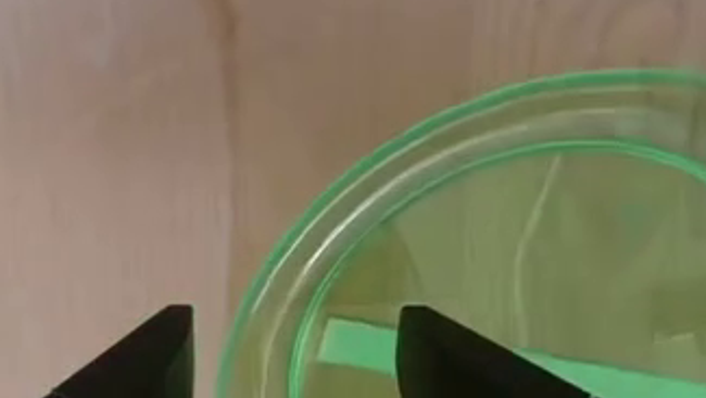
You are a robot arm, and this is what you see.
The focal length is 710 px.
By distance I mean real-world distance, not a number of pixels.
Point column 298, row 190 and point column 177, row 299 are 0.038 meters apart.
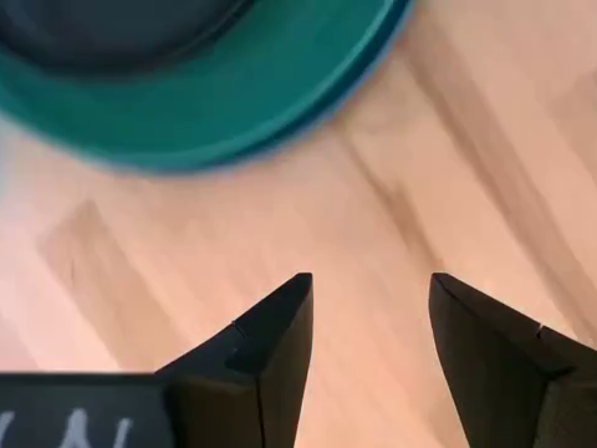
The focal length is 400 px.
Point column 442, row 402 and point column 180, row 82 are 0.225 meters apart.
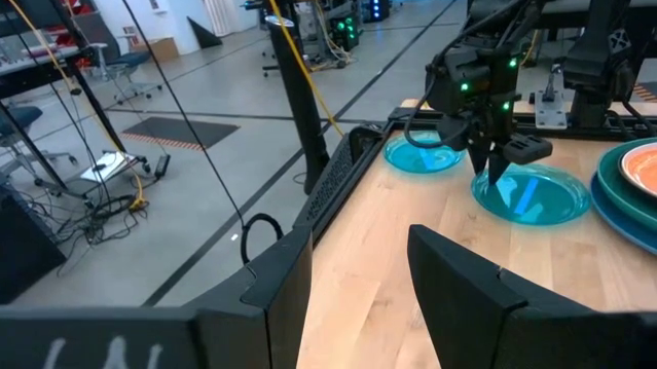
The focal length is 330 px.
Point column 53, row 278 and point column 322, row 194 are 1.890 meters apart.
